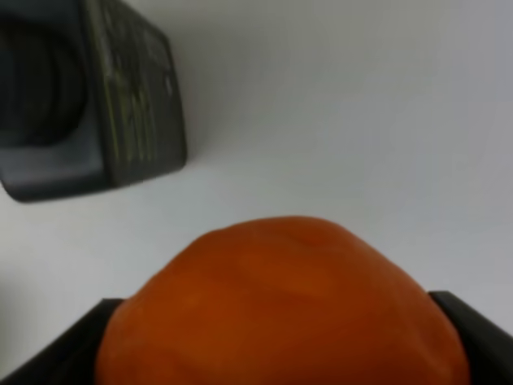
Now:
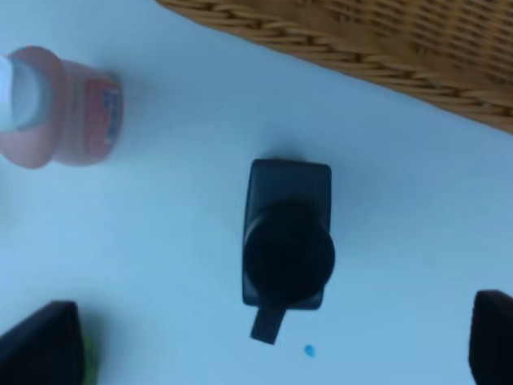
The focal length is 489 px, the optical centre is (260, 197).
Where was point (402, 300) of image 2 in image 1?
[338, 205]
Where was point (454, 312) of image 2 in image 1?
[409, 207]
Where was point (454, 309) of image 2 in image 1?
[408, 204]
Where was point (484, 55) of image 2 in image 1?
out of view
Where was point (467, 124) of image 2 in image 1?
out of view
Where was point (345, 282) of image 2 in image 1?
[262, 197]
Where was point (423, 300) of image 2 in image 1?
[365, 200]
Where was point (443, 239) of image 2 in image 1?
[375, 118]
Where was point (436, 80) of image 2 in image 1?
out of view
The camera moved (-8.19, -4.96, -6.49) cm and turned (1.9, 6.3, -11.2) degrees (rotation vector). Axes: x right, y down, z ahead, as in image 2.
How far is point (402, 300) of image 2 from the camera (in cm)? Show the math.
In image 1: (338, 205)
Lens distortion: small
With the camera's turn undone = (338, 205) rotated by (-1.9, -6.3, 11.2) degrees = (279, 231)
Parallax in x = 279 - 402 = -123 px
Pixels from centre = 279 - 260 = 19 px
Depth = (focal length × move right - pixels from centre × move ahead) / parallax = (489 × (-8.19) - 19 × (-6.49)) / (-123) = (-4004.91 - (-123.31)) / (-123) = -3881.6 / (-123) = 31.6 cm
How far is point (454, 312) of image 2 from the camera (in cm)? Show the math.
In image 1: (409, 207)
Lens distortion: small
With the camera's turn undone = (409, 207) rotated by (-1.9, -6.3, 11.2) degrees = (346, 246)
Parallax in x = 346 - 454 = -108 px
Pixels from centre = 346 - 260 = 86 px
Depth = (focal length × move right - pixels from centre × move ahead) / parallax = (489 × (-8.19) - 86 × (-6.49)) / (-108) = (-4004.91 - (-558.14)) / (-108) = -3446.77 / (-108) = 31.9 cm
